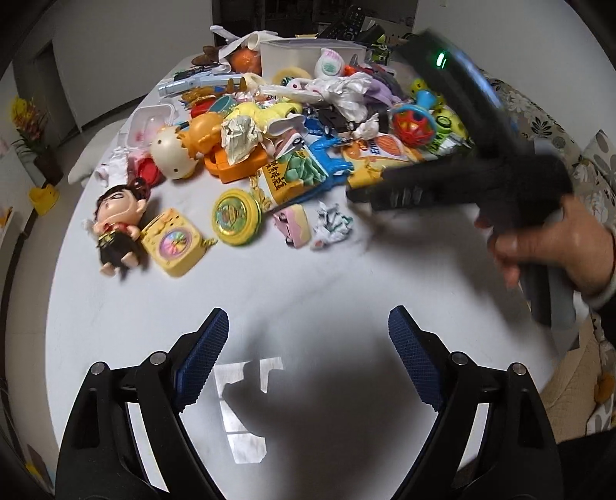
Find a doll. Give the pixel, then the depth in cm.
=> [115, 226], 15.4 centimetres
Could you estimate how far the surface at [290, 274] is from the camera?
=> 18.7 centimetres
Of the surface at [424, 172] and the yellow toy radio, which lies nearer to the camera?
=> The surface at [424, 172]
